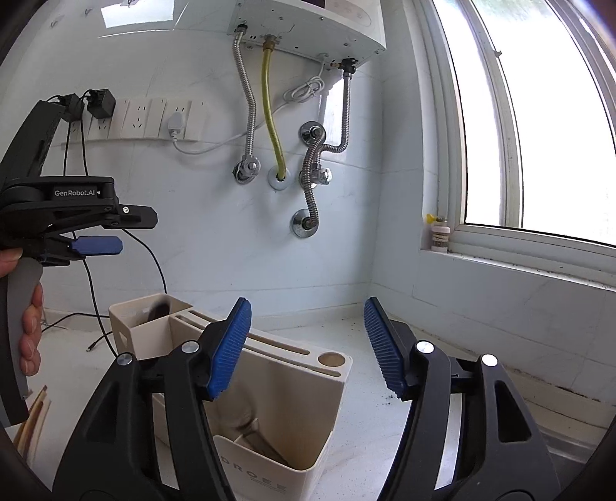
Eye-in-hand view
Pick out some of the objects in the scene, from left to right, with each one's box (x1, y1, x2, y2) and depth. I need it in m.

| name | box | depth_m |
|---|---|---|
| beige plastic utensil holder | [109, 294, 352, 501] | 0.132 |
| white wall socket | [121, 98, 151, 139] | 0.323 |
| white wall socket | [158, 99, 191, 140] | 0.352 |
| white power plug | [167, 111, 185, 141] | 0.348 |
| metal valve | [233, 155, 261, 184] | 0.404 |
| metal braided hose | [233, 25, 257, 156] | 0.360 |
| yellow gas hose | [261, 37, 286, 181] | 0.366 |
| metal valve | [311, 164, 333, 185] | 0.438 |
| small white bottle | [431, 217, 451, 253] | 0.460 |

